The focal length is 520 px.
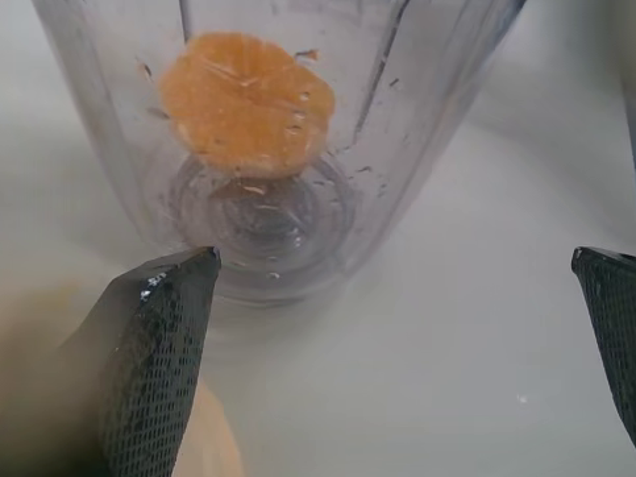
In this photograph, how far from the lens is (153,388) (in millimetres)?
69

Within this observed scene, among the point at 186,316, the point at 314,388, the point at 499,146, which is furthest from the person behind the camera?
the point at 499,146

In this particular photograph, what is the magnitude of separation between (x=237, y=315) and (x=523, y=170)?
0.166 metres

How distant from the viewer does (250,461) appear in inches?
6.21

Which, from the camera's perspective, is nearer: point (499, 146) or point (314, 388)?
point (314, 388)

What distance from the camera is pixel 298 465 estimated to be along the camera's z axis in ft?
0.523

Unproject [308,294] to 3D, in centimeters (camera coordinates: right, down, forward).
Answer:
(-0.3, 2.1, 19.8)

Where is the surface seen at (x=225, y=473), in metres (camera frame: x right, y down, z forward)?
(-0.027, 0.069, 0.154)

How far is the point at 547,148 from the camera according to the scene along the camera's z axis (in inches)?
10.97

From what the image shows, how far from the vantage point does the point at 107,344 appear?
0.063 metres

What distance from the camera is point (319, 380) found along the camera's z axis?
0.179 m

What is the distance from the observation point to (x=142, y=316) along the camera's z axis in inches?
2.69

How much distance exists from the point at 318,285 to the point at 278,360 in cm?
3.4

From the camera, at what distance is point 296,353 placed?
184 millimetres

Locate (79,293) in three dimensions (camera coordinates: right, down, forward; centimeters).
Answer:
(-8.3, 1.9, 18.6)

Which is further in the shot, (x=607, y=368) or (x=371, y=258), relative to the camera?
(x=371, y=258)

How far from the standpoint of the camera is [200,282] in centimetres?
9.5

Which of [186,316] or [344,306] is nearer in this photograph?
[186,316]

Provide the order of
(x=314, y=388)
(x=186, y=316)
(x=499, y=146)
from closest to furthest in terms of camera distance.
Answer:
(x=186, y=316) → (x=314, y=388) → (x=499, y=146)

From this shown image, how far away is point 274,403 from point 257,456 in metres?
0.018

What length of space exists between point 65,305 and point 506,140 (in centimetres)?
22.1

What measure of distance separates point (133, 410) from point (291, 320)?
5.03 inches

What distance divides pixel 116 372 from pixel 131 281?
1.7 cm
